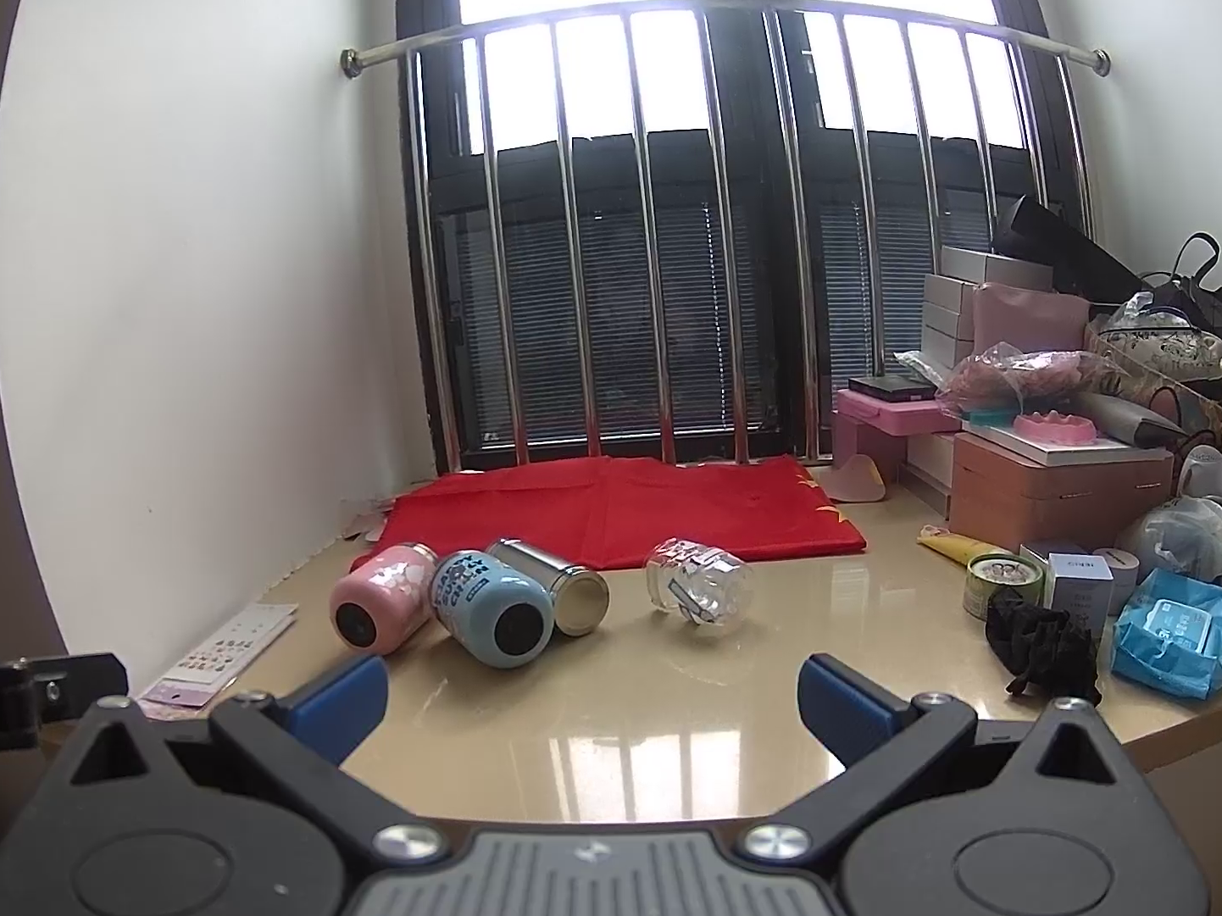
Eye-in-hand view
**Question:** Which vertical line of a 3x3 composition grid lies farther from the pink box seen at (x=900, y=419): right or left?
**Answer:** left

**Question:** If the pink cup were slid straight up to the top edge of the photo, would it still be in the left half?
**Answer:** yes

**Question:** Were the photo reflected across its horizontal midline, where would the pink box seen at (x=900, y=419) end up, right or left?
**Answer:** right

